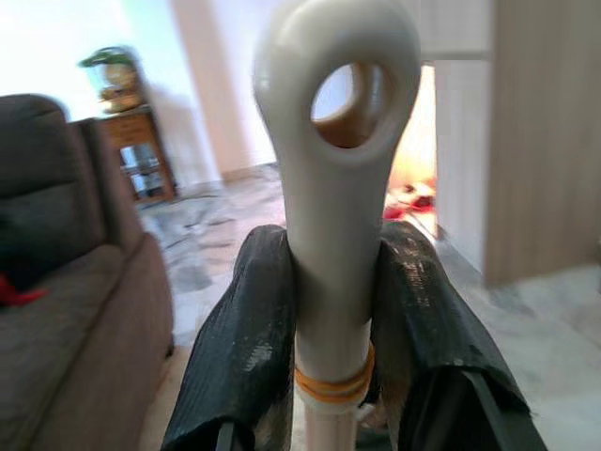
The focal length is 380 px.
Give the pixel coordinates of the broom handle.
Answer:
(335, 141)

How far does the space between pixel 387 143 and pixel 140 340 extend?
42.40 inches

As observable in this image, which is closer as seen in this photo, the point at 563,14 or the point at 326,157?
the point at 326,157

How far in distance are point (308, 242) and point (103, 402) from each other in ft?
3.204

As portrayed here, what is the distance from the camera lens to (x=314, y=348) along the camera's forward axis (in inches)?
3.67

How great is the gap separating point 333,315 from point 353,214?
0.026 metres

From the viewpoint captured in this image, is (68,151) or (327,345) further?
(68,151)

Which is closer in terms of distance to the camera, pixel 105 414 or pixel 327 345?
pixel 327 345

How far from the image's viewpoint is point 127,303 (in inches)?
37.71

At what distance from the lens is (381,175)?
72mm

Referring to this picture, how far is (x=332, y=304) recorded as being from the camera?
8.5 cm

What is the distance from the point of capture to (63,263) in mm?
898

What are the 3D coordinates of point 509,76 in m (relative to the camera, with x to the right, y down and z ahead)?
(0.547, -0.395, 1.015)

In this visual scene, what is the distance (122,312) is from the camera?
3.068ft

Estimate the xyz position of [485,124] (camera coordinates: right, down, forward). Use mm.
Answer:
(538, -296, 1127)

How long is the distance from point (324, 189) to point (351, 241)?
14mm

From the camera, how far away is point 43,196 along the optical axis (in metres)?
0.878

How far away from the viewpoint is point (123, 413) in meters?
0.891
